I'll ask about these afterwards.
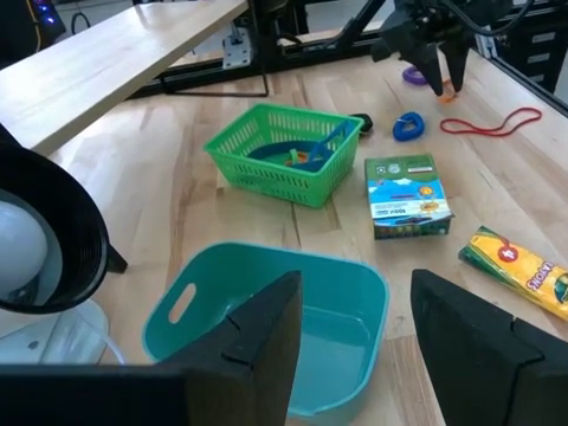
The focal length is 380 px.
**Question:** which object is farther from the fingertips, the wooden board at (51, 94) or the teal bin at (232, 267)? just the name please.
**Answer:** the wooden board

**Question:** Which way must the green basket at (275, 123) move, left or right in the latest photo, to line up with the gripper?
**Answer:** right

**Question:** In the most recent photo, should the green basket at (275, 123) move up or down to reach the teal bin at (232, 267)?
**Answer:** down

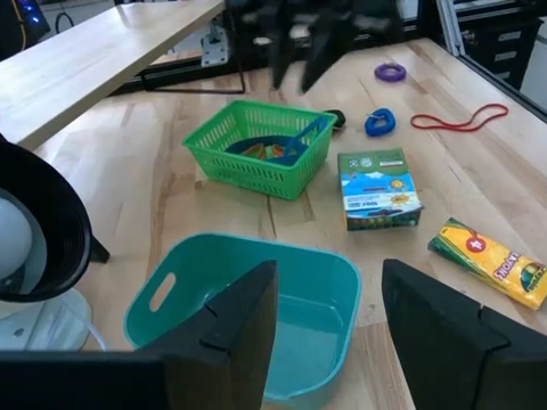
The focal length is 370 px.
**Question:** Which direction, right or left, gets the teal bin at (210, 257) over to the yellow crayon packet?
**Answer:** right

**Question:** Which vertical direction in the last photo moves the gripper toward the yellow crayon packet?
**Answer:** down

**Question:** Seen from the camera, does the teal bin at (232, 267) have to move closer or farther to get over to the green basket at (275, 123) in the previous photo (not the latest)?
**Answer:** farther

